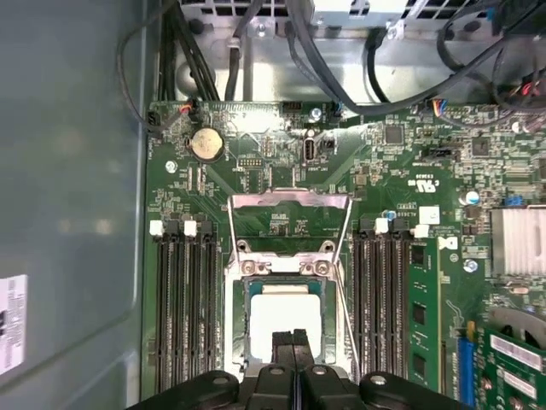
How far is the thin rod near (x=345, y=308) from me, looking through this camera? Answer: 0.212 m
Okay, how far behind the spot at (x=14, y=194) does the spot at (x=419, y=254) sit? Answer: 0.093 m
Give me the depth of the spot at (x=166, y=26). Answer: 0.237 m
